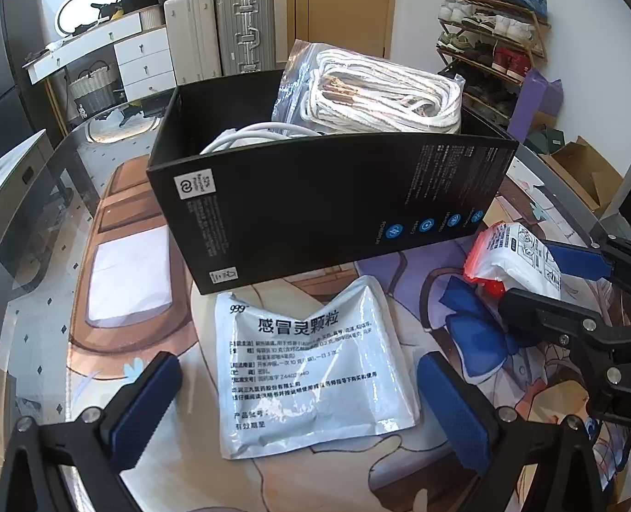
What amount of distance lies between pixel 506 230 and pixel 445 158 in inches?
2.06

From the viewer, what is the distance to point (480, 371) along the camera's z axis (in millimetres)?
112

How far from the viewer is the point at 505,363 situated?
0.114 meters

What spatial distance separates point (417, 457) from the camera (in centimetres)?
8.8

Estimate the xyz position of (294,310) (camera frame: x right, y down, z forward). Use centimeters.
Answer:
(-1.0, 2.5, 13.1)

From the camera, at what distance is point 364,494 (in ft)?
0.257

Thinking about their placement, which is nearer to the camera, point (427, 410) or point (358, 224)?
point (427, 410)

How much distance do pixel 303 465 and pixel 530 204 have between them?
276 mm

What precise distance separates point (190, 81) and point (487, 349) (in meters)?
1.947

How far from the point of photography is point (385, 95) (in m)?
0.145

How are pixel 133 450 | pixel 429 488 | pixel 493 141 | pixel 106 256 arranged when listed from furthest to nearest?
pixel 106 256 → pixel 493 141 → pixel 429 488 → pixel 133 450

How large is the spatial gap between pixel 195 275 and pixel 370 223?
0.084m

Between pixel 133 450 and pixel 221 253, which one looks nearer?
pixel 133 450

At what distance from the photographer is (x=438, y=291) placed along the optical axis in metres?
0.142

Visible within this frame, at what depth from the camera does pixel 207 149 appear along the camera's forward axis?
4.00 inches

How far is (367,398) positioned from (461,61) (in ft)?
6.611

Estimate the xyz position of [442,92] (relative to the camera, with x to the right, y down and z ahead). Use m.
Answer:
(0.075, -0.096, 0.134)

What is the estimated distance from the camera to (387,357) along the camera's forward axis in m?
0.108

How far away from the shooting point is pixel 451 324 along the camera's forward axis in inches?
5.07

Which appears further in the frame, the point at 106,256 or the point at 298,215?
the point at 106,256

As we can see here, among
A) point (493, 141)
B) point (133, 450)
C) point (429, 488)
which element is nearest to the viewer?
point (133, 450)

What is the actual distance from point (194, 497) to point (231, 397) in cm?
4.8

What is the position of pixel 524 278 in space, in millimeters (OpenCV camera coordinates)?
(96, 9, 103)
